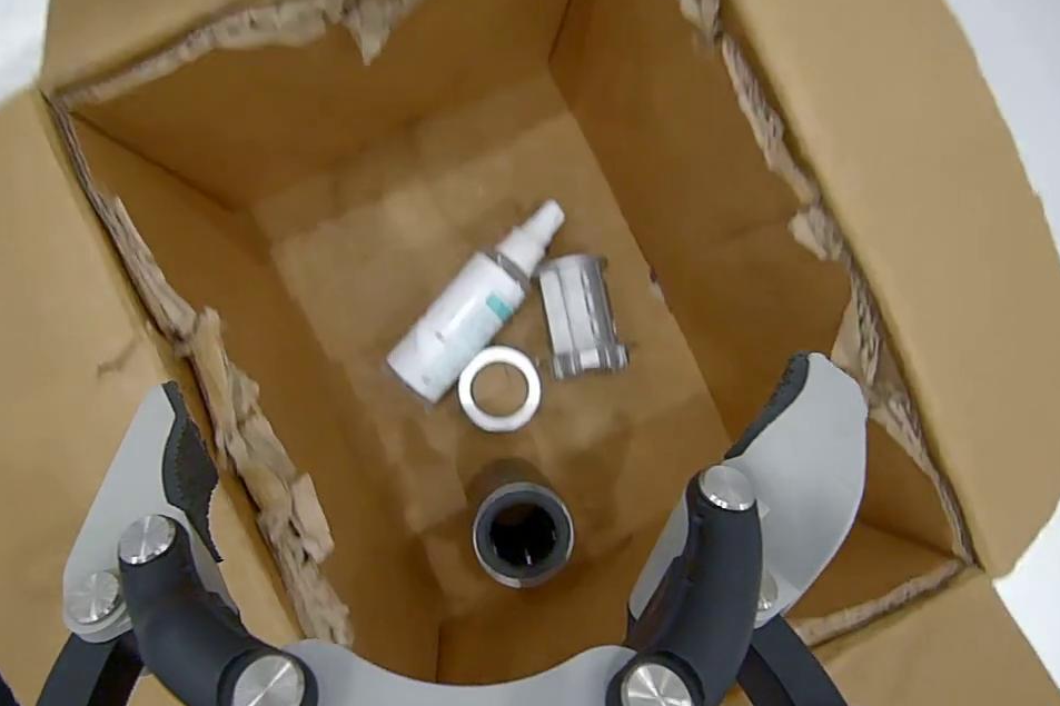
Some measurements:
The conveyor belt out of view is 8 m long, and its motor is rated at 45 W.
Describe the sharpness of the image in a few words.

Slightly soft and blurry.

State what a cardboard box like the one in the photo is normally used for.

It is normally used for storing or shipping goods.

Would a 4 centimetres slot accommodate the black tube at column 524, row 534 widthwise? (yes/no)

No

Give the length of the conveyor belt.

8 m

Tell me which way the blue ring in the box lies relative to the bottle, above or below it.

The ring is white, not blue, and it lies below the bottle in the photo.

